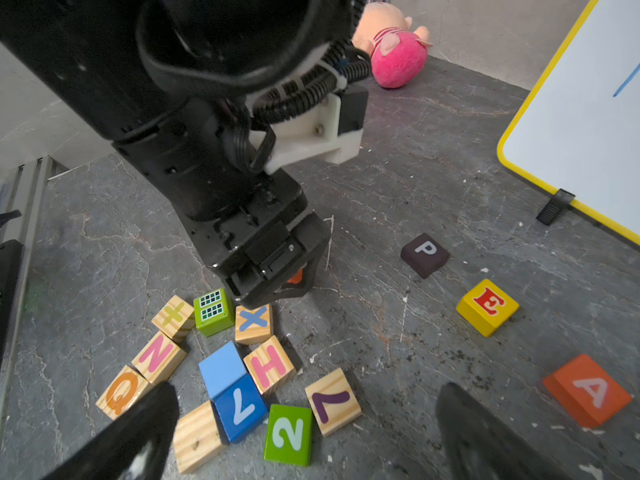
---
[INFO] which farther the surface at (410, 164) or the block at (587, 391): surface at (410, 164)
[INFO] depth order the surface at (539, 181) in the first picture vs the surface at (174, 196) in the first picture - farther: surface at (539, 181) in the first picture
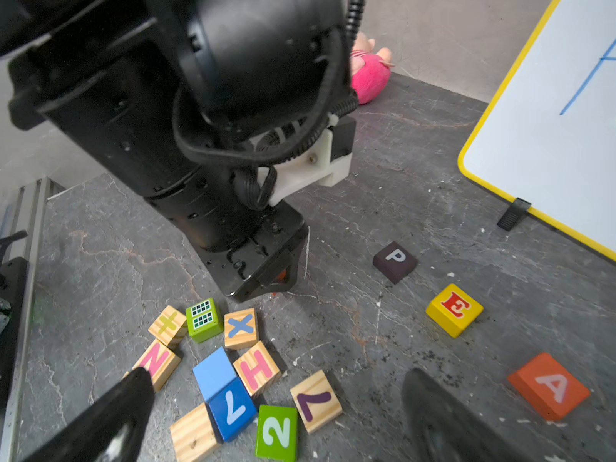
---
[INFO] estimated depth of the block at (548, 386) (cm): 19.8
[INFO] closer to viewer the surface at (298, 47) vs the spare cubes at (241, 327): surface at (298, 47)
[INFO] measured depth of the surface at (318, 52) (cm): 8.0
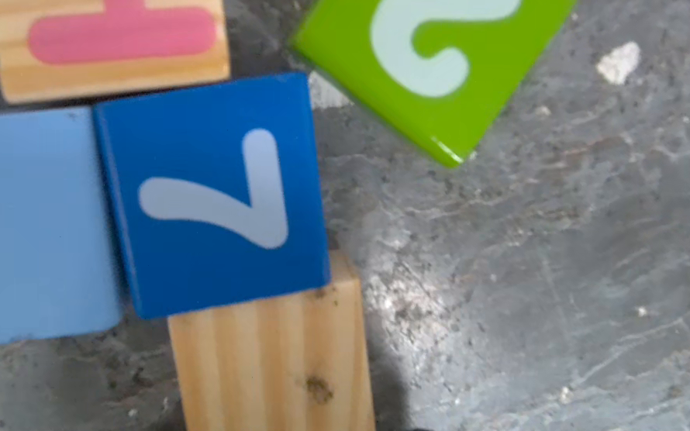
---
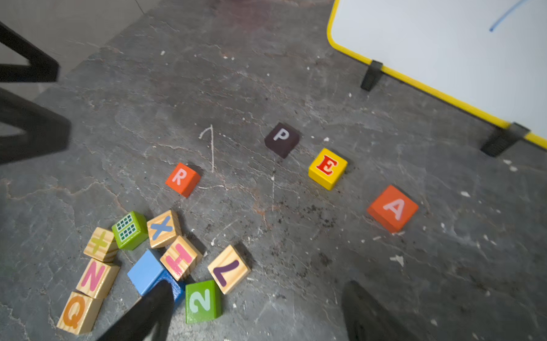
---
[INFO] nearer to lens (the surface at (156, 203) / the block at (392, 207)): block at (392, 207)
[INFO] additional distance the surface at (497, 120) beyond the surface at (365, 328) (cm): 13.4
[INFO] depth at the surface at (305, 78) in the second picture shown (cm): 8.4
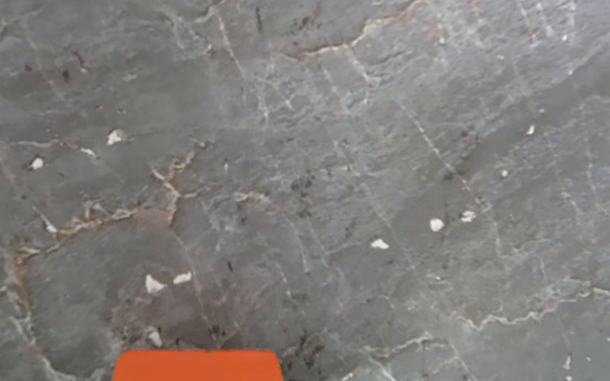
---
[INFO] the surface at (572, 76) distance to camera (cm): 12.0
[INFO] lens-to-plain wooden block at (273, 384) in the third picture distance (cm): 8.0
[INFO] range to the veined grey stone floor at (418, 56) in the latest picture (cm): 10.5
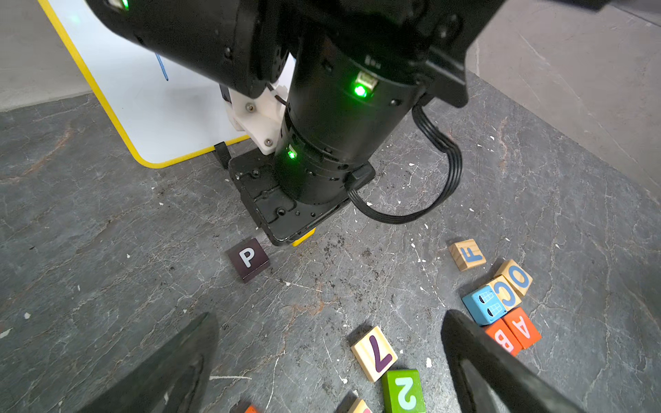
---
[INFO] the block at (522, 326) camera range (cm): 24.1
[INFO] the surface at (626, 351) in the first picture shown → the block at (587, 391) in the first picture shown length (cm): 5.8
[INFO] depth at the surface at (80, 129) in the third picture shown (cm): 6.4
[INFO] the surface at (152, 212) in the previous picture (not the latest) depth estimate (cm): 9.1
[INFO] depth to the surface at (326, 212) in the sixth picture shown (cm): 16.8
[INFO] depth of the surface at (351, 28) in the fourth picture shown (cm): 26.1
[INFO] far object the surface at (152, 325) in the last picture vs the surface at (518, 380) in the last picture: surface at (152, 325) in the last picture
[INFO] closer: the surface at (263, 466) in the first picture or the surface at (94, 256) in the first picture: surface at (263, 466) in the first picture
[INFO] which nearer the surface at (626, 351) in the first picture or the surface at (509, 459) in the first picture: surface at (509, 459) in the first picture
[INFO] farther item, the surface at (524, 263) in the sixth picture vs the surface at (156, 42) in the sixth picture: surface at (524, 263) in the sixth picture
